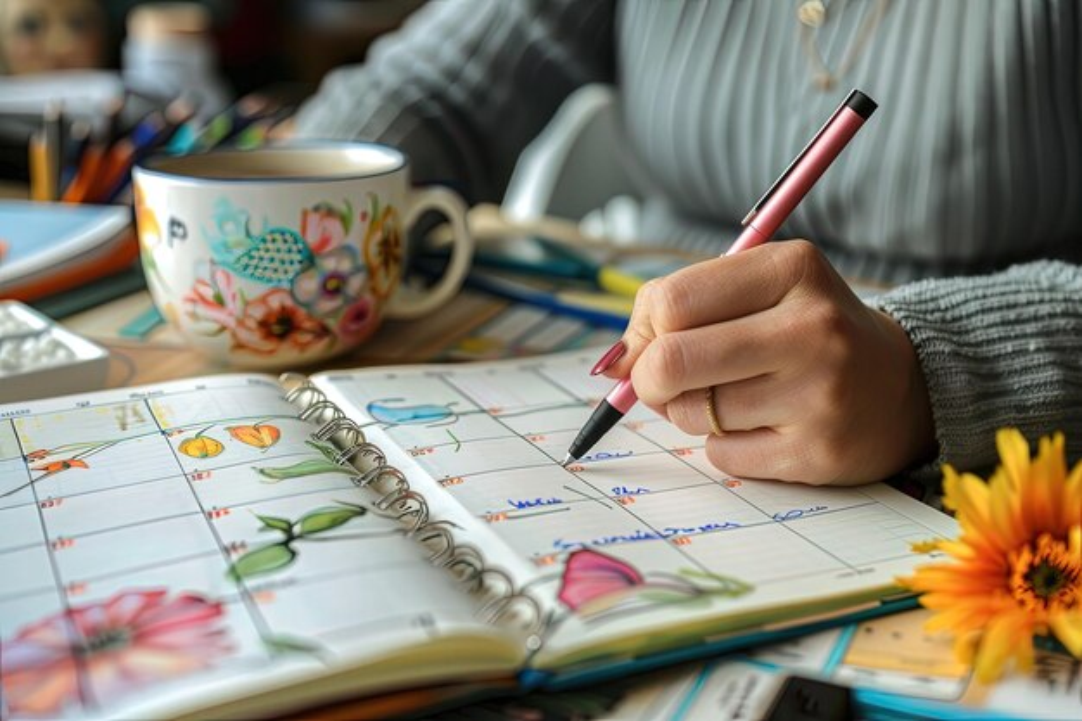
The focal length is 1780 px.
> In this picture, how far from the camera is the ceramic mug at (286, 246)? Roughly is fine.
61 cm.
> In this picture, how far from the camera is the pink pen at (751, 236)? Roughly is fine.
55 cm.
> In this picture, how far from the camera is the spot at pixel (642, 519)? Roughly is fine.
50 cm.
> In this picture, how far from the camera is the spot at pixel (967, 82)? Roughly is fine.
74 cm.
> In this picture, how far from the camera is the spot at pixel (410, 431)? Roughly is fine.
55 cm.
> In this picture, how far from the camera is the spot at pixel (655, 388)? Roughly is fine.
52 cm.
